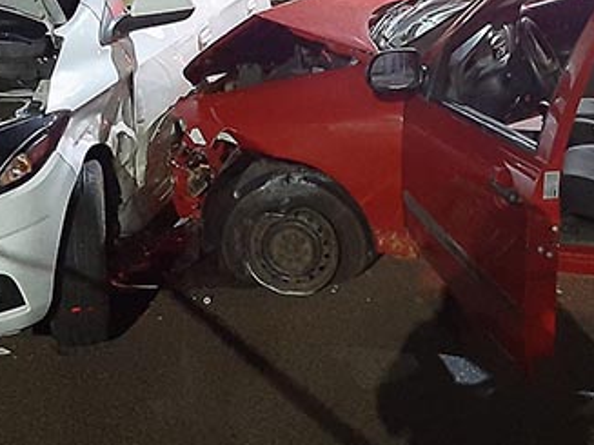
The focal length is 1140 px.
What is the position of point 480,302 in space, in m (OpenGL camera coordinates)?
(0.62, -0.26, -3.88)

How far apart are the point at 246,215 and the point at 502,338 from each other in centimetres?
140

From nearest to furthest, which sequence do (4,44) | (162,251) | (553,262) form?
(553,262), (4,44), (162,251)

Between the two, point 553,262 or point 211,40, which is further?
point 211,40

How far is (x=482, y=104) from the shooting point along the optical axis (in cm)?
502

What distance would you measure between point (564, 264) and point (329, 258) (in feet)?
3.34

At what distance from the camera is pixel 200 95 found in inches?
195

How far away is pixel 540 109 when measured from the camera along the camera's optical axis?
5330 mm

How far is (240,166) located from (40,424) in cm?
146

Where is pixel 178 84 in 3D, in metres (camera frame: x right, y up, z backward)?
(-0.59, 0.69, -5.68)

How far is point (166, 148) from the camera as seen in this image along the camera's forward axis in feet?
17.2

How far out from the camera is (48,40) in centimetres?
428

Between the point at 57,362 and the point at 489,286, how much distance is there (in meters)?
1.65

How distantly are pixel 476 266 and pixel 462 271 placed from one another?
0.37ft

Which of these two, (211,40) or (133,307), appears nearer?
(133,307)

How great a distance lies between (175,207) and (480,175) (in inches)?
77.1

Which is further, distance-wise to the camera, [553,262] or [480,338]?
[480,338]

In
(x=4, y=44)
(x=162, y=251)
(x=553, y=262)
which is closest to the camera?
(x=553, y=262)

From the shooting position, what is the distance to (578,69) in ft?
12.0

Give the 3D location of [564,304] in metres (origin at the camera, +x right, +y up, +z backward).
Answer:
(1.15, -0.35, -4.98)

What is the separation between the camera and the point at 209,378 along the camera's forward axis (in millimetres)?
4242

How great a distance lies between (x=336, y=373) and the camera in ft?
14.1

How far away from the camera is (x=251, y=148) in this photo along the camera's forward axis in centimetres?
469
